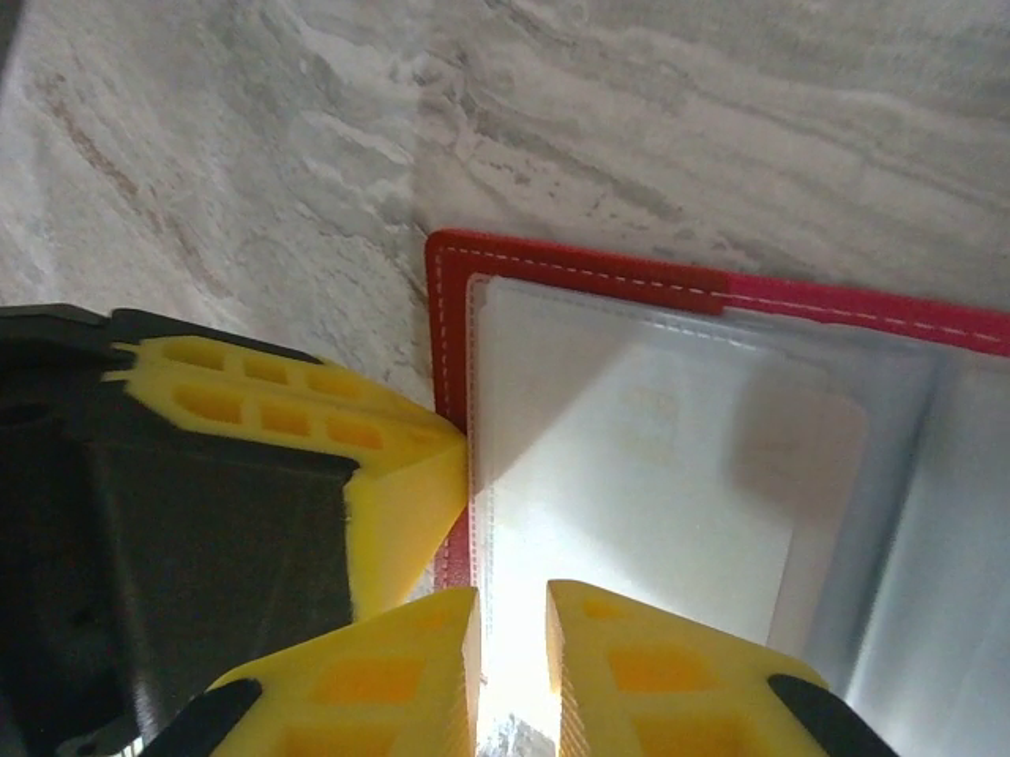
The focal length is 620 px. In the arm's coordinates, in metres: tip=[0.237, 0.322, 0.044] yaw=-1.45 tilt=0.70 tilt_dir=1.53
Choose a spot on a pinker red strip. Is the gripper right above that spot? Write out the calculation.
Pinker red strip: at (868, 308)
Where the gripper would land: (593, 545)
Error right in the image ≈ 0.035 m
Error up in the image ≈ 0.047 m
Image right, in the arm's axes = (cos(yaw), sin(yaw)) = (cos(-1.45), sin(-1.45)) = (0.121, -0.993)
Image up, in the arm's axes = (-sin(yaw), cos(yaw)) = (0.993, 0.121)
Move = error right × image right + error up × image up = 0.035 × (0.121, -0.993) + 0.047 × (0.993, 0.121) = (0.051, -0.029) m
New position = tip + move = (0.237, 0.322) + (0.051, -0.029) = (0.288, 0.293) m
Length of the move = √(0.051² + (-0.029)²) = 0.059 m
Lined up (within 0.02 m)? 0.059 ≥ 0.02, so no
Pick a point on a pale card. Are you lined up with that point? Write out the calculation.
Pale card: at (679, 505)
Where the gripper would land: (593, 545)
Error right in the image ≈ 0.015 m
Error up in the image ≈ 0.013 m
Image right, in the arm's axes = (cos(yaw), sin(yaw)) = (cos(-1.45), sin(-1.45)) = (0.121, -0.993)
Image up, in the arm's axes = (-sin(yaw), cos(yaw)) = (0.993, 0.121)
Move = error right × image right + error up × image up = 0.015 × (0.121, -0.993) + 0.013 × (0.993, 0.121) = (0.015, -0.013) m
New position = tip + move = (0.237, 0.322) + (0.015, -0.013) = (0.252, 0.309) m
Length of the move = √(0.015² + (-0.013)²) = 0.01985 m
Lined up (within 0.02 m)? 0.01985 < 0.02, so yes
